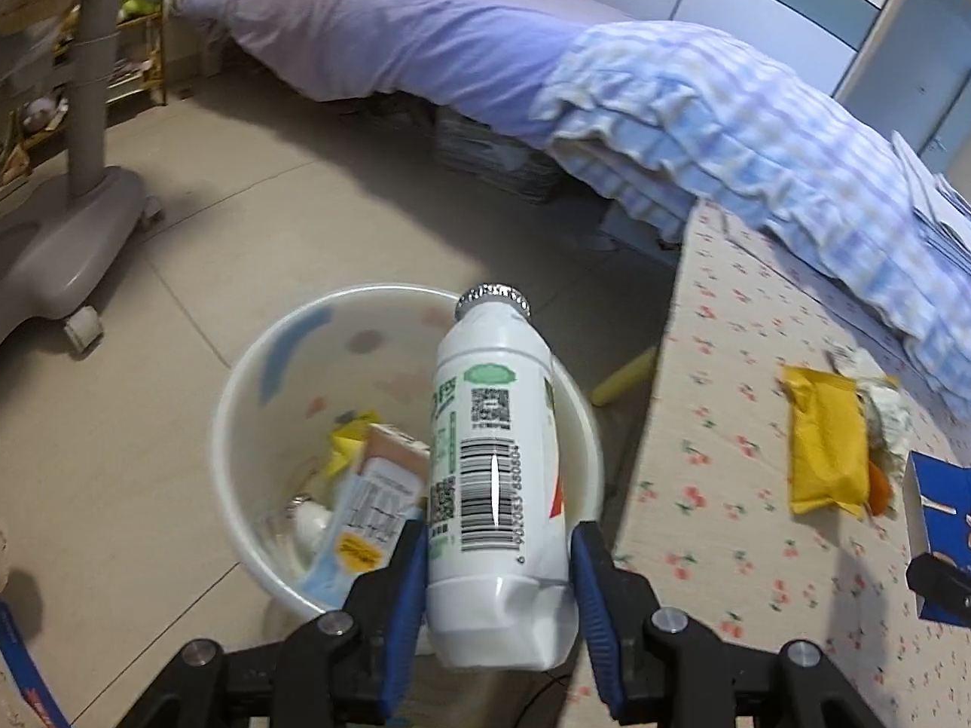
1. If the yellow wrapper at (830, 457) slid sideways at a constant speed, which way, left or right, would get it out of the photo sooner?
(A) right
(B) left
A
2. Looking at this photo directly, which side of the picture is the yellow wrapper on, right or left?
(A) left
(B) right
B
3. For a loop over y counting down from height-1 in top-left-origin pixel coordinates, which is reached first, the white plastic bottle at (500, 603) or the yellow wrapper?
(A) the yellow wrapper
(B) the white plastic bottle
B
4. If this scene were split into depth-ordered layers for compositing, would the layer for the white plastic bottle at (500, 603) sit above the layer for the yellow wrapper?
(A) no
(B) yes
B
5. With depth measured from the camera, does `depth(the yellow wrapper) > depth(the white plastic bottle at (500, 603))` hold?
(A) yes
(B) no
A
